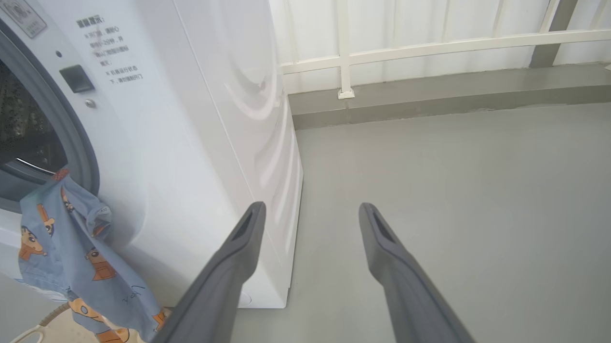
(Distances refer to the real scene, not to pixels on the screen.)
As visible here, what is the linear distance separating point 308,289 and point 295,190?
267mm

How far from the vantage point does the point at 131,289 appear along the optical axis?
0.322 meters

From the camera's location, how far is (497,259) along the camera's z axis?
468 mm

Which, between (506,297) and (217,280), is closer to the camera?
(217,280)

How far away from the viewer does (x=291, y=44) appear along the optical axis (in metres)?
1.050

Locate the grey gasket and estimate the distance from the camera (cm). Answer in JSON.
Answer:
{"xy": [81, 143], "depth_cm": 25.4}

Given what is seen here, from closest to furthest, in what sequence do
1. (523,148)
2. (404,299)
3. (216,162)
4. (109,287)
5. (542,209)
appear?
(404,299)
(216,162)
(109,287)
(542,209)
(523,148)

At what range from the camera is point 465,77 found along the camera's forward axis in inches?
42.61

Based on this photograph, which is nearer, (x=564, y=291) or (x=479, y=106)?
(x=564, y=291)

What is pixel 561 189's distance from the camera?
1.899ft

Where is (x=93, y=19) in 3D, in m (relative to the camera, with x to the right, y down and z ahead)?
(-0.149, -0.108, 0.166)

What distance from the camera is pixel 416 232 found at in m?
0.562

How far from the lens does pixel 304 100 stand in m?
1.199

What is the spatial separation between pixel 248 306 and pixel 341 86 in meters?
1.001

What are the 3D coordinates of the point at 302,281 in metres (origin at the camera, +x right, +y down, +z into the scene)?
(-0.006, 0.248, 0.511)

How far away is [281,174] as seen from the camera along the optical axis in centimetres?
51.9

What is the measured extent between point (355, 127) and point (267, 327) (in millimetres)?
859

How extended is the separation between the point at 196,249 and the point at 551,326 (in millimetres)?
587
